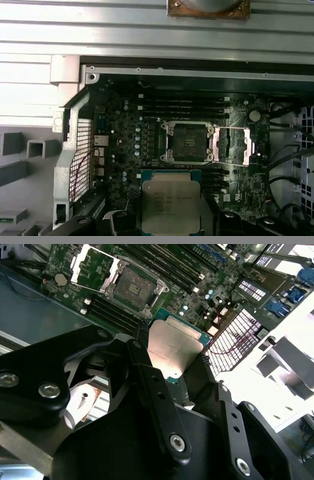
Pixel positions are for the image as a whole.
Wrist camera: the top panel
Input: How far off is pixel (154, 191) from whoever took this picture? (in cm)
Output: 15.2 cm
Input: How far off is the socket located at (186, 142) from whoever took this picture? (in cm)
Output: 37.0 cm
Input: How far off is the circuit board located at (122, 146) from whoever took this picture? (in cm)
Output: 37.0 cm
Input: How far off is pixel (201, 44) from whoever took this picture? (in cm)
Output: 40.0 cm
Input: How far off is pixel (283, 79) from whoever took this picture? (in cm)
Output: 22.5 cm
Input: How far off is pixel (311, 3) from whoever took this picture? (in cm)
Output: 40.4 cm
Input: How far is the socket located at (186, 142) located from the circuit board located at (122, 146)? (in cm)
Output: 11.3 cm
